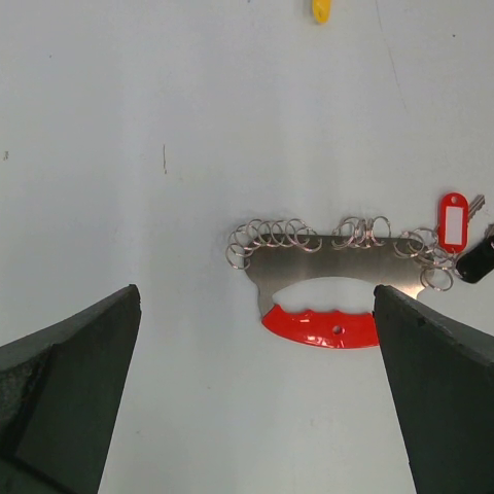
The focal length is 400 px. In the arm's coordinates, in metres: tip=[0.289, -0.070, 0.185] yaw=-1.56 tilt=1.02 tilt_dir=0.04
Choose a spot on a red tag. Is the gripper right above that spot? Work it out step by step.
Red tag: at (453, 221)
Going straight down, the gripper lands at: (268, 301)
Offset right in the picture ~ 0.149 m
Offset up in the picture ~ 0.060 m
Picture right, in the arm's axes = (cos(yaw), sin(yaw)) = (cos(-1.56), sin(-1.56)) = (0.011, -1.000)
Picture up, in the arm's axes = (-sin(yaw), cos(yaw)) = (1.000, 0.011)
Move = offset right * picture right + offset up * picture up = 0.149 * (0.011, -1.000) + 0.060 * (1.000, 0.011) = (0.062, -0.148) m
Goal = tip + move = (0.289, -0.070) + (0.062, -0.148) = (0.351, -0.218) m
Distance to move = sqrt(0.062**2 + (-0.148)**2) = 0.160 m
Lined up (within 0.02 m)? 0.160 >= 0.02, so no
